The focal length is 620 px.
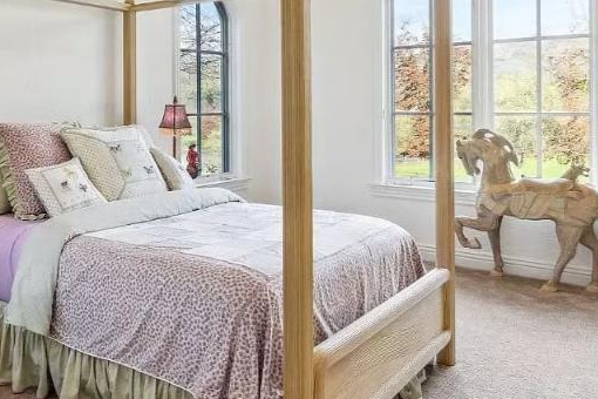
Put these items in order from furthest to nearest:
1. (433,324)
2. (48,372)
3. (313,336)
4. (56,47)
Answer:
(56,47)
(433,324)
(48,372)
(313,336)

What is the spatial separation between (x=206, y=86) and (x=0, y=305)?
2.75m

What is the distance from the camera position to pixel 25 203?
2.81m

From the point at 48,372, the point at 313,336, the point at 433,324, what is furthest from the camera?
the point at 433,324

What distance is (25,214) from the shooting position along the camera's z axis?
9.18 feet

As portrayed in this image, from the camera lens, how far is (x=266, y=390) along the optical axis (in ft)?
6.66

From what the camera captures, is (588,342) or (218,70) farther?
(218,70)

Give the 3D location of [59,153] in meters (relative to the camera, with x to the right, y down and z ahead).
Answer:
(-1.26, -0.23, 3.08)

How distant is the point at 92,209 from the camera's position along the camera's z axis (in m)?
2.74

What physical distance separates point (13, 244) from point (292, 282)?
4.66 feet

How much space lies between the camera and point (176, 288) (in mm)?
2176

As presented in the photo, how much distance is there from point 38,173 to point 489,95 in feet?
11.0

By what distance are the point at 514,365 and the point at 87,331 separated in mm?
2026

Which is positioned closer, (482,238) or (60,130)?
(60,130)

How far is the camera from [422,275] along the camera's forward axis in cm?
307

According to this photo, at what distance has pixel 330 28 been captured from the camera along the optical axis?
5134 mm

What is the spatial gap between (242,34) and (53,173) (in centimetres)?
271

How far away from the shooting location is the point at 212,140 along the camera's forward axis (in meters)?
5.06

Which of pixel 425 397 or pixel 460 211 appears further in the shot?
pixel 460 211

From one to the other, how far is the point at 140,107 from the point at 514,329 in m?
2.63

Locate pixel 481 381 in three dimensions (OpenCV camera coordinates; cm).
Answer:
(74, 77, 313)

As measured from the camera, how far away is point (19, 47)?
338 cm

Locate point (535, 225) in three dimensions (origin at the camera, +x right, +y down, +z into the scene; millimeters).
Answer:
(1533, 137, 4849)
